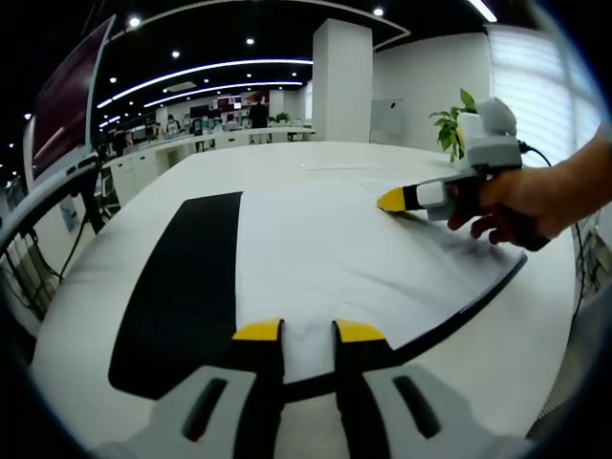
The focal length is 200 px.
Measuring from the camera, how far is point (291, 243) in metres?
0.199

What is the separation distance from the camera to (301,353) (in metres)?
0.101

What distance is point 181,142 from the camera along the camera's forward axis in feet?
6.370

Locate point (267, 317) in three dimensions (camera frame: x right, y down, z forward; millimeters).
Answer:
(-27, 59, 122)

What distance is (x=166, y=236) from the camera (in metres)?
0.212

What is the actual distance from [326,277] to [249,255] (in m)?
0.076

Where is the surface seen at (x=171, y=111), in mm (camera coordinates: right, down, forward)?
(-4809, -4141, 4949)

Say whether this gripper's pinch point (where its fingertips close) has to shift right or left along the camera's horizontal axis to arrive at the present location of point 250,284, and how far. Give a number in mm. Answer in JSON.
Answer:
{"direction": "left", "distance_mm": 50}

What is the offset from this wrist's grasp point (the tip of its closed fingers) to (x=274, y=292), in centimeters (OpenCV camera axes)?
(-2.9, -1.1, 2.9)

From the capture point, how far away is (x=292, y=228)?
224mm

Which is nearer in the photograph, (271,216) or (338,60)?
(271,216)

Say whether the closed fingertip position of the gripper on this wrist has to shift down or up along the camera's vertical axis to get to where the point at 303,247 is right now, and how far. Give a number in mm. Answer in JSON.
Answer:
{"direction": "up", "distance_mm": 41}

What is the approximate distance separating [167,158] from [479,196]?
9.721 ft

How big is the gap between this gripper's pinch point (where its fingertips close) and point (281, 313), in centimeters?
2.4

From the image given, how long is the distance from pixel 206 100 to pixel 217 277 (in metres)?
7.587

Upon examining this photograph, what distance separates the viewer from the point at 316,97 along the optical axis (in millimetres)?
2607

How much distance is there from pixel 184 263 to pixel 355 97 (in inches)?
119.91

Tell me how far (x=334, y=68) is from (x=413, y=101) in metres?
1.345

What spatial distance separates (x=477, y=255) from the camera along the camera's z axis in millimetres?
163

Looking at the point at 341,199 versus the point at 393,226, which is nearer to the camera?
the point at 393,226

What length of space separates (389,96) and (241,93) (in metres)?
5.470

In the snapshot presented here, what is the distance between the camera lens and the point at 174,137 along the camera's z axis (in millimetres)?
4202

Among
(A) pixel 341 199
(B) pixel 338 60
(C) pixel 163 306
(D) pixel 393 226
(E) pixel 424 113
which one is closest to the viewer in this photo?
(C) pixel 163 306

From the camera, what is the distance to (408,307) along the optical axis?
12.2 cm

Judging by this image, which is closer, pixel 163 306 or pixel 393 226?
pixel 163 306

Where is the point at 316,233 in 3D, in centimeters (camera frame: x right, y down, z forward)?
(0.8, 0.5, 21.2)

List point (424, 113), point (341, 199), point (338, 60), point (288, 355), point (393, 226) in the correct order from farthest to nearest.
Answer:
point (424, 113) > point (338, 60) > point (341, 199) > point (393, 226) > point (288, 355)
